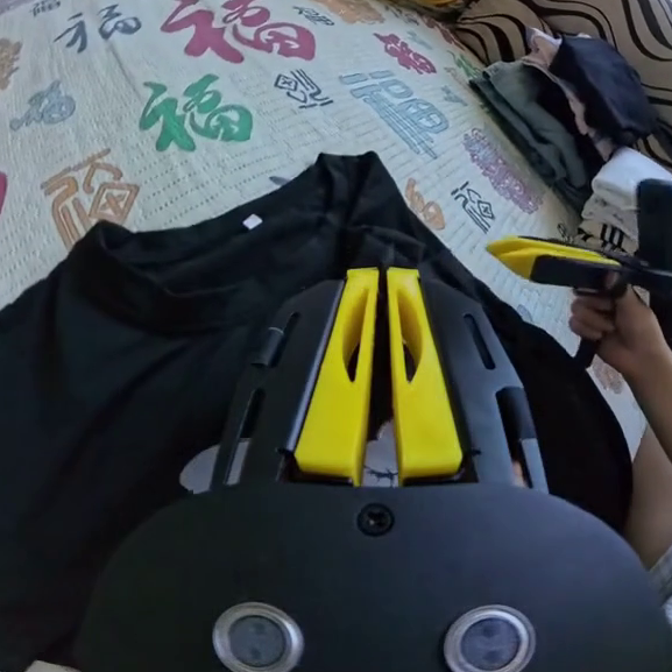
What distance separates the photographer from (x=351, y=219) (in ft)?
1.004

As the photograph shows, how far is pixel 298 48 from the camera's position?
1.246ft

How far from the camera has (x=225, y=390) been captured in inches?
9.52

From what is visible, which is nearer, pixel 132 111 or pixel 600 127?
pixel 132 111

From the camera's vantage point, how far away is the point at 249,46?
0.343m

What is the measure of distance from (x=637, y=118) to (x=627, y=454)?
0.696m

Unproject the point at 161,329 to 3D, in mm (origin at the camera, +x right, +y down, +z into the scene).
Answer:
(-131, 0, 231)

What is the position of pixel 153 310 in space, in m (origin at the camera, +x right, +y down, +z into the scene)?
(-0.137, -0.013, 0.228)

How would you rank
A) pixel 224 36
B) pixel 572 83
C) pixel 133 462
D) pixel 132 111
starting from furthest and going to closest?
pixel 572 83 → pixel 224 36 → pixel 132 111 → pixel 133 462

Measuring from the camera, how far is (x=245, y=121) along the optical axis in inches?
12.11

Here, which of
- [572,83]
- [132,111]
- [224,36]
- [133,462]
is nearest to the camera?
[133,462]

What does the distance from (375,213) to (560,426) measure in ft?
1.129

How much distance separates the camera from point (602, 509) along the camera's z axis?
0.331 metres

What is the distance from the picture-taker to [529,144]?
21.11 inches

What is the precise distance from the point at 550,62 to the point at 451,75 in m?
0.241

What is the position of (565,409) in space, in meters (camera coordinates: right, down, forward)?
(0.286, 0.109, 0.355)

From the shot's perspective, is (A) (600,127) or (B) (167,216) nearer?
(B) (167,216)

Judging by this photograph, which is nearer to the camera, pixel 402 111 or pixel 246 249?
pixel 246 249

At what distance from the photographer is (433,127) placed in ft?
1.452

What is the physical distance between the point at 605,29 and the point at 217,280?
1.173 meters

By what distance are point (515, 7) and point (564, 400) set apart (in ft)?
3.622

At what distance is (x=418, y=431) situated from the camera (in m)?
0.072

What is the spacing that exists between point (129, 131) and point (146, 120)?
0.071 ft
